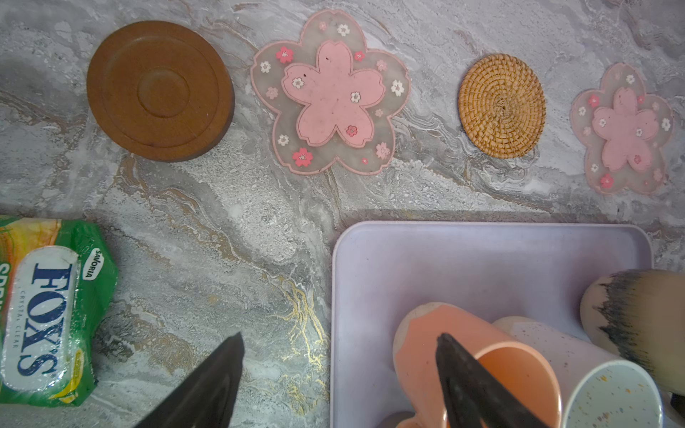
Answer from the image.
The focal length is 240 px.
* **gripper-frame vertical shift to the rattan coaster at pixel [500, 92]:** Up 7.7 cm.
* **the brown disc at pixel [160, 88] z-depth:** 20.3 cm.
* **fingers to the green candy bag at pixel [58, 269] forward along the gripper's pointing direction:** 7.8 cm.
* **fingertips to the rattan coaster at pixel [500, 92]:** 29.8 cm.
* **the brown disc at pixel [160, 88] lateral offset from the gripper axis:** Left 15.2 cm.
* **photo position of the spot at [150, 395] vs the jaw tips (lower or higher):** Lower.
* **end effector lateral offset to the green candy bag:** Left 20.8 cm.
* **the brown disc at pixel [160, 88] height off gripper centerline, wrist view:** Up 8.3 cm.
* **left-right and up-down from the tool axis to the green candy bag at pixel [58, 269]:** Left 20.8 cm; down 2.9 cm.
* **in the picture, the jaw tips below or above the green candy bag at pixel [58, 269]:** Below.
